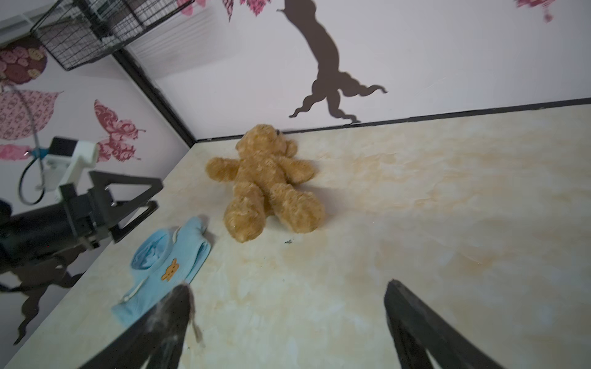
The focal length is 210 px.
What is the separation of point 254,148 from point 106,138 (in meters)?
0.504

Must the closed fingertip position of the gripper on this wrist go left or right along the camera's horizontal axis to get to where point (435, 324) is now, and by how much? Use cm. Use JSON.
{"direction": "right", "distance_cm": 4.9}

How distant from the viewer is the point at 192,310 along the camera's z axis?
1.135 feet

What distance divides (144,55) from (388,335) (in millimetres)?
864

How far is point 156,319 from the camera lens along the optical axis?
0.073 metres

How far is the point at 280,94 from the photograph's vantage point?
56.5 cm

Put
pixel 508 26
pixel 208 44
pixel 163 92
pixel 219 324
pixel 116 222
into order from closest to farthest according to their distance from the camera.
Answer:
1. pixel 116 222
2. pixel 219 324
3. pixel 508 26
4. pixel 208 44
5. pixel 163 92

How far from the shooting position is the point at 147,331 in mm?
68

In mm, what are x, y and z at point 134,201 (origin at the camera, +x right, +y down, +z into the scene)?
(-213, 35, 290)

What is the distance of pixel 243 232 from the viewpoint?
0.279 metres

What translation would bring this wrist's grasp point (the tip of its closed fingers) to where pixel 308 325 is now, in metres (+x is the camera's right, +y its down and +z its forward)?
(0.030, 0.132, 0.173)

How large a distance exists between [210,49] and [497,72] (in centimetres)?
62.4

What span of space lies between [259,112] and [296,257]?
433 millimetres

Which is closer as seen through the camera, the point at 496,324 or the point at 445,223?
the point at 496,324

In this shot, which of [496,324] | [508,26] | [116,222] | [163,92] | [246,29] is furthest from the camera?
[163,92]

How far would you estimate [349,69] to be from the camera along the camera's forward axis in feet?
1.517

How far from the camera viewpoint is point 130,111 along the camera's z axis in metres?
0.675

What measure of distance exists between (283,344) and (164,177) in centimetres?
69.3

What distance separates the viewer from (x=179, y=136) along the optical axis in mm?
812

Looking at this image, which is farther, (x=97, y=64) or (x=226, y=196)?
(x=97, y=64)

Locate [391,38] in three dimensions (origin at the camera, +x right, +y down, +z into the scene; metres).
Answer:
(0.202, -0.247, 0.400)

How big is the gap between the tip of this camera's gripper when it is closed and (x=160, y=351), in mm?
51

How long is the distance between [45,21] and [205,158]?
43.9 centimetres

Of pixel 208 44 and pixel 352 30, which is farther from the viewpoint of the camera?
pixel 208 44

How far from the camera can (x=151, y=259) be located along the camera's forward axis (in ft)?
1.389

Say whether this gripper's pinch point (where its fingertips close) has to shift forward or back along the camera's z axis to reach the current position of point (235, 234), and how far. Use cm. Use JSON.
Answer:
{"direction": "forward", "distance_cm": 18.7}

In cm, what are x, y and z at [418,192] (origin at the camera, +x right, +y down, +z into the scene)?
(21.0, 2.5, 32.9)
